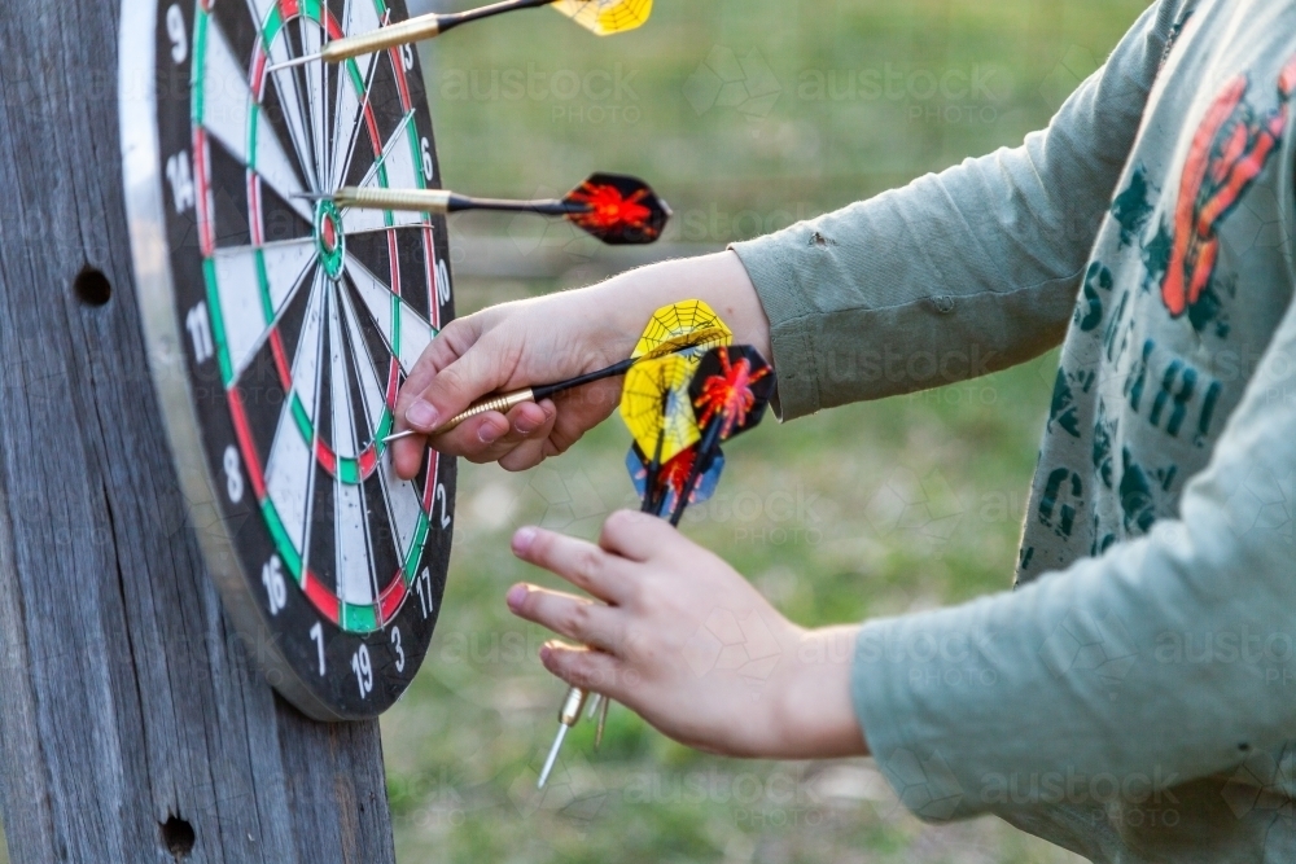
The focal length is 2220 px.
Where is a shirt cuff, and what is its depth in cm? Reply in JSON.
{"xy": [786, 316], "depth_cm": 102.3}
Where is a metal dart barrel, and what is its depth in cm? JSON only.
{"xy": [394, 198], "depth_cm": 87.5}
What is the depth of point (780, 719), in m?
0.79
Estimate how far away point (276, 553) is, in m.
0.83
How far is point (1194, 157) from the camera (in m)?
0.84
